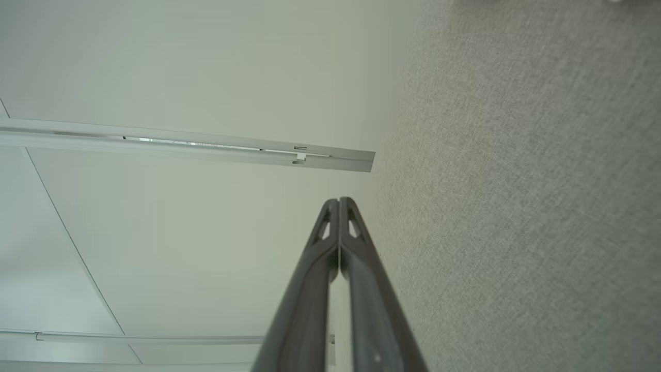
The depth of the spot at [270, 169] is 78 cm.
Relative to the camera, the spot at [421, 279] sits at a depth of 24 cm.
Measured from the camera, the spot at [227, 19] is 57 cm away.
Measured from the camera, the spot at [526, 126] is 14 cm away.
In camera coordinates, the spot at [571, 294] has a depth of 12 cm.
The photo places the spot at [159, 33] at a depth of 57 cm.
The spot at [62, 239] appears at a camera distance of 86 cm.
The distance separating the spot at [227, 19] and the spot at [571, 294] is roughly 71 cm.
